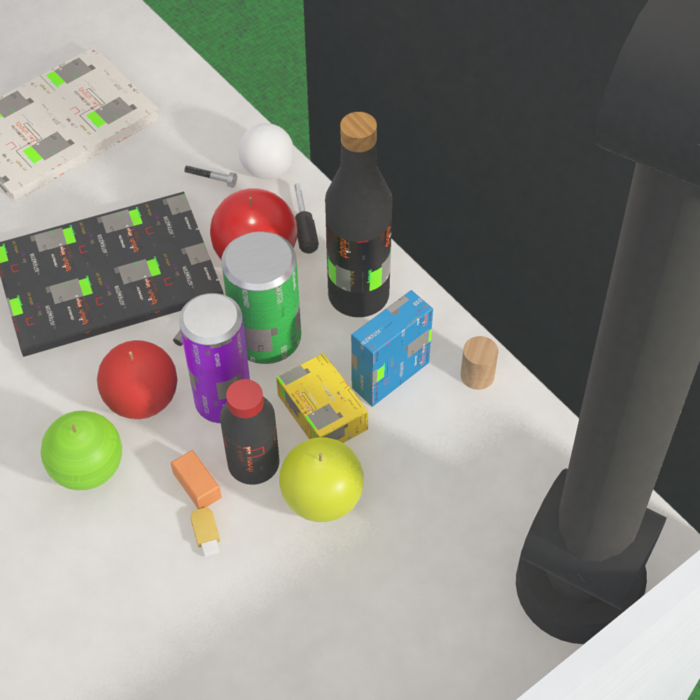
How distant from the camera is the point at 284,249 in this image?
3.829 ft

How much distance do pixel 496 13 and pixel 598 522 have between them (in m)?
0.86

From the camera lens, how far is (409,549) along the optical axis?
1.14 m

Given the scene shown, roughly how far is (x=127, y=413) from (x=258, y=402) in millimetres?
151

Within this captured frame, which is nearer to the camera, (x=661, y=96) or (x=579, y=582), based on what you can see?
(x=661, y=96)

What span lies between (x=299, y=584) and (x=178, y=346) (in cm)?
27.2

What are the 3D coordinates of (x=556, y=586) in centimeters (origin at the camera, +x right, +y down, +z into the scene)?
(16.7, 19.1, 107.2)

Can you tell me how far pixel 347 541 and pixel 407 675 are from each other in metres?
0.13

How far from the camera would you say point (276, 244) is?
3.839ft

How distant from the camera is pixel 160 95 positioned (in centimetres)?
144.6

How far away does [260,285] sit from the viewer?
45.12 inches

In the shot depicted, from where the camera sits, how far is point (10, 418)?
1213 millimetres

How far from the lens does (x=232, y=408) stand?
1.09 meters

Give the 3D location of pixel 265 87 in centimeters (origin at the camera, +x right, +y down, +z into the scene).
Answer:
(-16.7, -51.8, 262.4)

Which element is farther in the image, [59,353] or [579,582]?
[59,353]

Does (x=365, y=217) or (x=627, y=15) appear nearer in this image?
(x=365, y=217)

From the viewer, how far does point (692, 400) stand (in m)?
1.72
